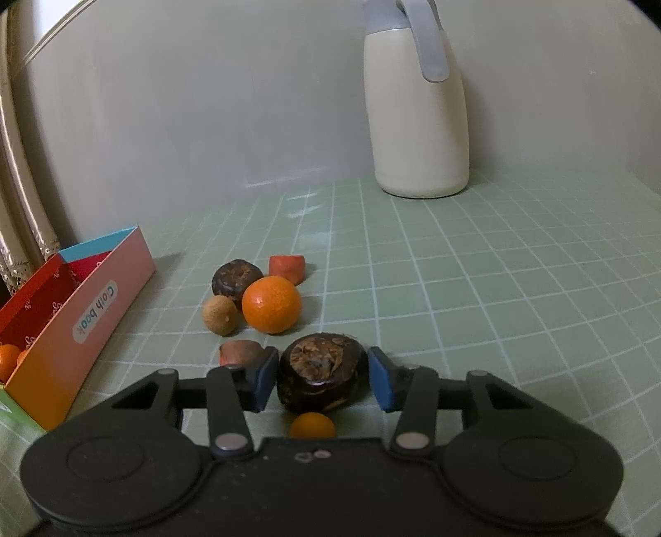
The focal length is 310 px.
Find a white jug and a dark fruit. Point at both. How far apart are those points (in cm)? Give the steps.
White jug: at (414, 88), depth ≈ 27.2 cm
Dark fruit: at (320, 368), depth ≈ 13.5 cm
Difference across the image ≈ 26.4 cm
Depth difference = 27.2 - 13.5 = 13.7 cm
Distance = √(difference across the image² + depth difference²) = √(26.4² + 13.7²) = 29.7 cm
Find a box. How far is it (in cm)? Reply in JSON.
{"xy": [67, 310], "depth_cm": 18.0}
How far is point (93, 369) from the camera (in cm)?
19.9
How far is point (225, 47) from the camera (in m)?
0.365
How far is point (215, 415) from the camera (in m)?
0.066
